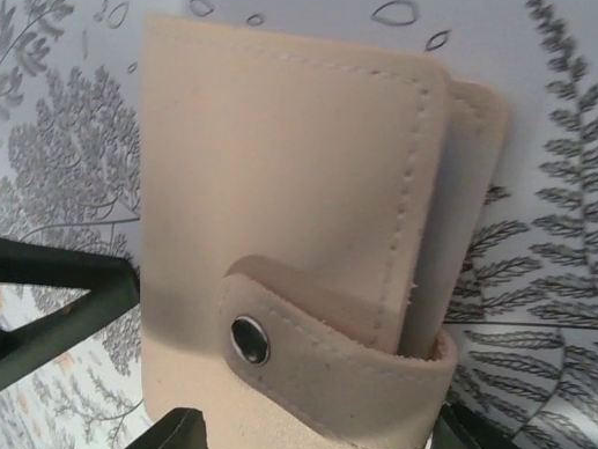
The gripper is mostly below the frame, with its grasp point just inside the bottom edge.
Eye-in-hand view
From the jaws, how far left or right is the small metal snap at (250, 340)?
left by 1.4 cm
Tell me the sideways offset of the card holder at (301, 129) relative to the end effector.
left by 0.4 cm
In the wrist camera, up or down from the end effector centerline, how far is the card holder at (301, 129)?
up by 5.6 cm
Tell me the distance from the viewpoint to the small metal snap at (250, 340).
9.2 cm
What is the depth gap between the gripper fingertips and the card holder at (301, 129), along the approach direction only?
0.6 cm
